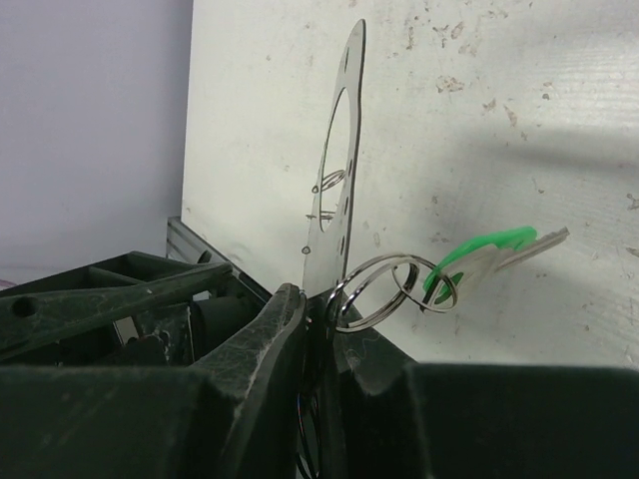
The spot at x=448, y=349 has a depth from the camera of 29.0cm.
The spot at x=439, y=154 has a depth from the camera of 28.7cm.
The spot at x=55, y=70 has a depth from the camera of 56.8cm.
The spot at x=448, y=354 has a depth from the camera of 29.0cm.
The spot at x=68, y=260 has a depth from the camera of 65.0cm.
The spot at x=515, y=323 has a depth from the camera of 25.1cm.
